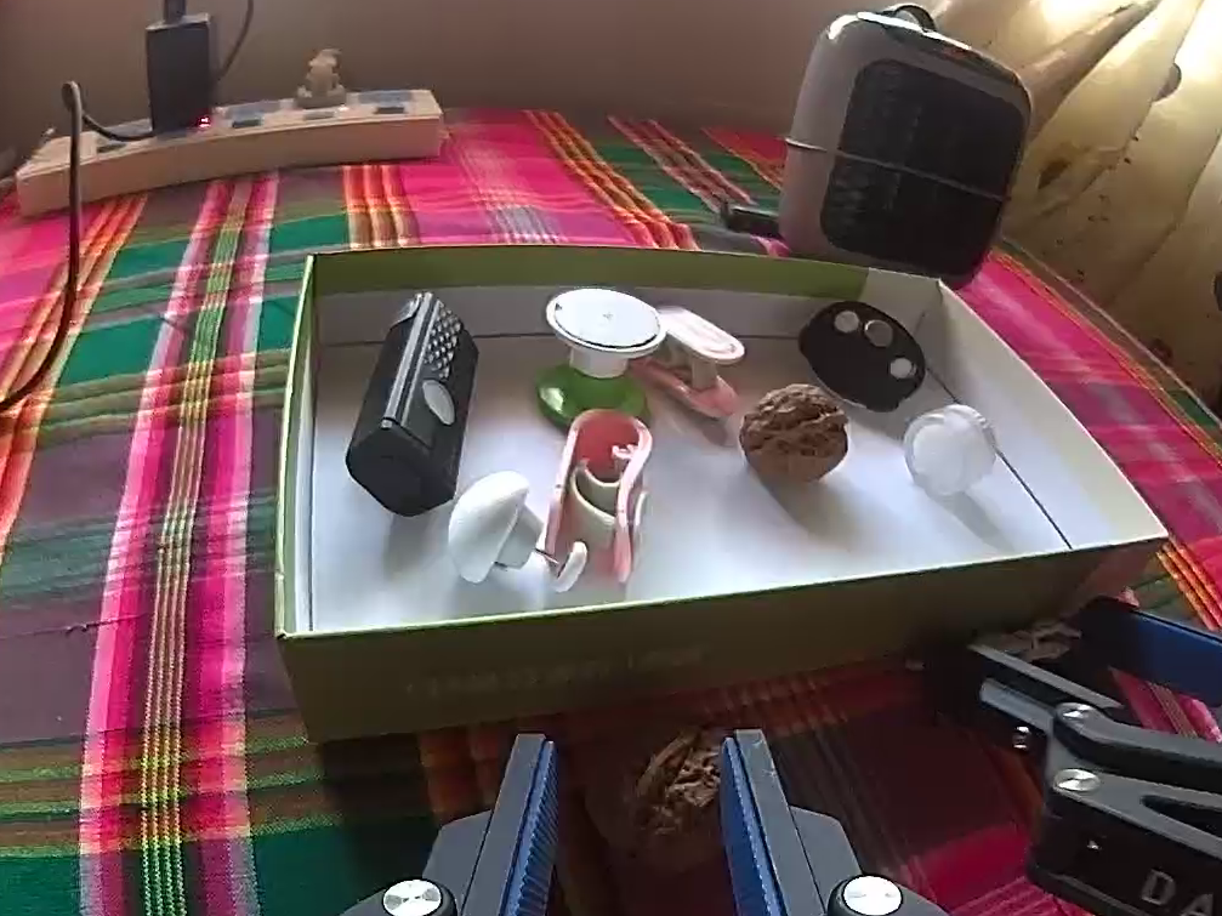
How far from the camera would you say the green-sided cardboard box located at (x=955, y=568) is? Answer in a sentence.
From where the picture was taken, the green-sided cardboard box located at (x=955, y=568) is about 15.5 cm away.

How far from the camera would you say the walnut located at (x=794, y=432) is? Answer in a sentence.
From where the picture was taken, the walnut located at (x=794, y=432) is about 20.2 cm away.

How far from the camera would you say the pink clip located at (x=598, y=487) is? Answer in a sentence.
From where the picture was taken, the pink clip located at (x=598, y=487) is about 18.3 cm away.

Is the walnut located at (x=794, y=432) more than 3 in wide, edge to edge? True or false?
False.

